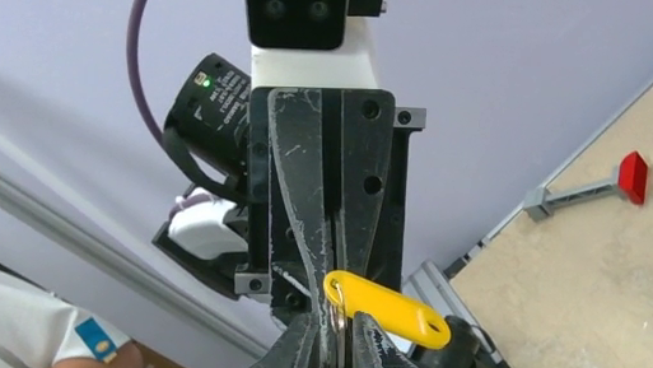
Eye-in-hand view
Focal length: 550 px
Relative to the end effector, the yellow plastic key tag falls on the right.
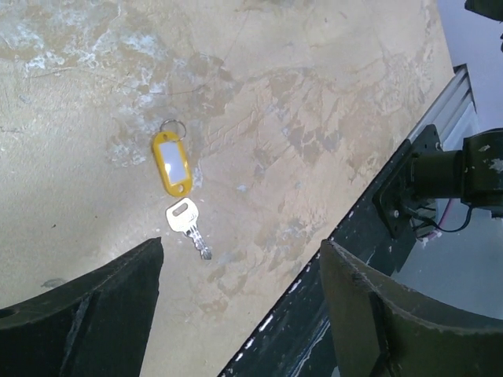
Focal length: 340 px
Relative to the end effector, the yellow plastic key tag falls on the left.
